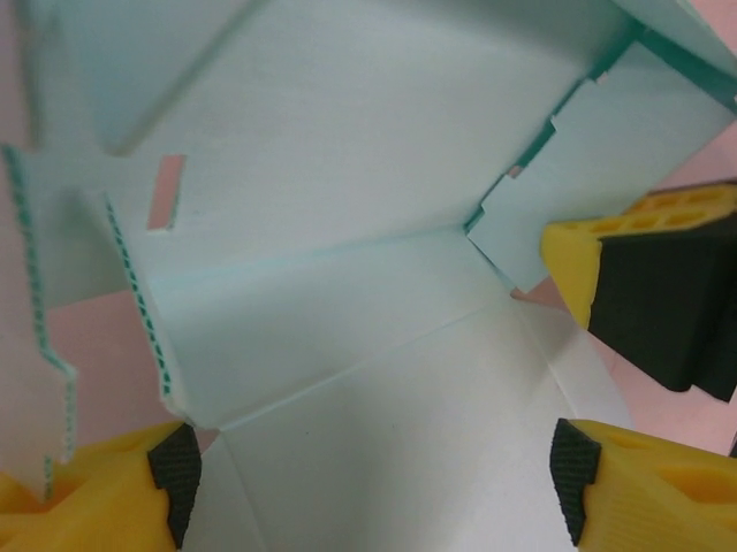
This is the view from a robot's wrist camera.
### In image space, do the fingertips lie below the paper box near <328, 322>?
Yes

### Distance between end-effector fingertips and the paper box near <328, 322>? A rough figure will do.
Approximately 0.07 m

